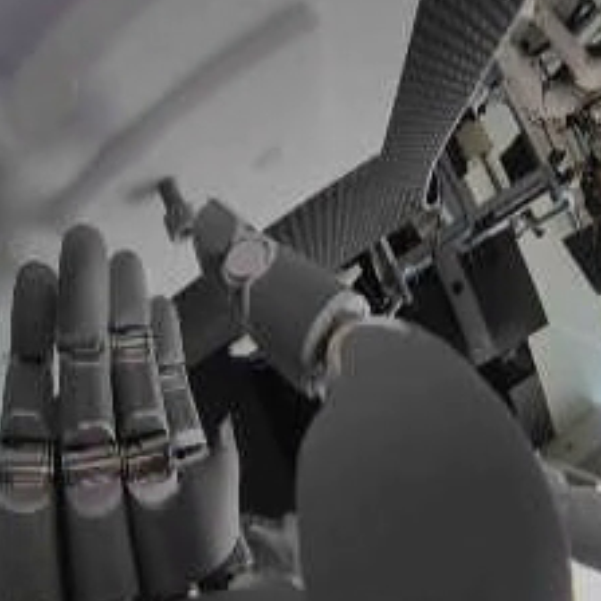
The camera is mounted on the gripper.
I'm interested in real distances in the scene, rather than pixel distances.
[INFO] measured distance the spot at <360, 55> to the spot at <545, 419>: 398.8 cm.
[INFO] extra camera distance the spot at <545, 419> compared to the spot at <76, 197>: 301.4 cm.
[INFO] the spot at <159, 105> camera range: 10.6 cm.
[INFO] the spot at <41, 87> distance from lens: 7.1 cm.
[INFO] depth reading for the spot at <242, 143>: 15.6 cm.
